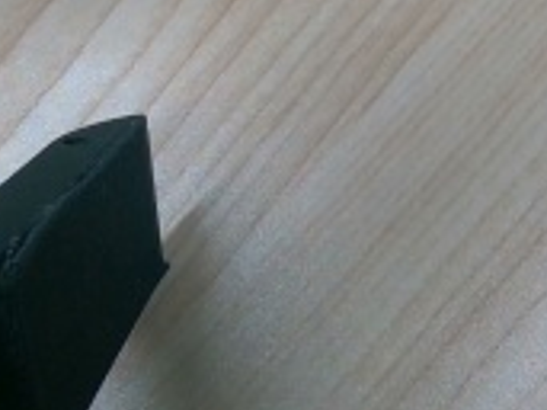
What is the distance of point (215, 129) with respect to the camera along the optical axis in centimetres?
11.5

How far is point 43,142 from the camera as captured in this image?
0.118m

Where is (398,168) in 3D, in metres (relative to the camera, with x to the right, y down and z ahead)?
(0.020, -0.006, 0.109)

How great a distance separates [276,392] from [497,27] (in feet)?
0.232

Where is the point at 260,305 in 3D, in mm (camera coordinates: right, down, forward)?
(-1, 14, 104)

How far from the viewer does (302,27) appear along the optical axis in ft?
0.396

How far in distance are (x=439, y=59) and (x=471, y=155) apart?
1.9cm

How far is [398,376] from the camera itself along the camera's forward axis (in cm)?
9.7

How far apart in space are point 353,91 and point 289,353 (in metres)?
0.044

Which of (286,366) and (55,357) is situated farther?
(286,366)

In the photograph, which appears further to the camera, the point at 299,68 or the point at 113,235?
the point at 299,68

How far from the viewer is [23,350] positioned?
0.069m

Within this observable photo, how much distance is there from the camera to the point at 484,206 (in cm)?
10.5

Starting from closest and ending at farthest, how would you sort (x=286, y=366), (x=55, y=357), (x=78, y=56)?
1. (x=55, y=357)
2. (x=286, y=366)
3. (x=78, y=56)

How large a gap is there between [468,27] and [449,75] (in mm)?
11

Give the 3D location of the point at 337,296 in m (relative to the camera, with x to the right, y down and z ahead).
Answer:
(0.010, 0.013, 0.103)

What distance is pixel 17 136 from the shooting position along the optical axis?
12.0 cm

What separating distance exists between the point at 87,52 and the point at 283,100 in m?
0.036

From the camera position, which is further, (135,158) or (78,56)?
(78,56)

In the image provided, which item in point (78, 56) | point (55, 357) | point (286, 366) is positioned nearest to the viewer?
point (55, 357)

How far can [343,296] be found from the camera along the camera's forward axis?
10.3 cm

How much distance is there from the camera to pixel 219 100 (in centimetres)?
11.7
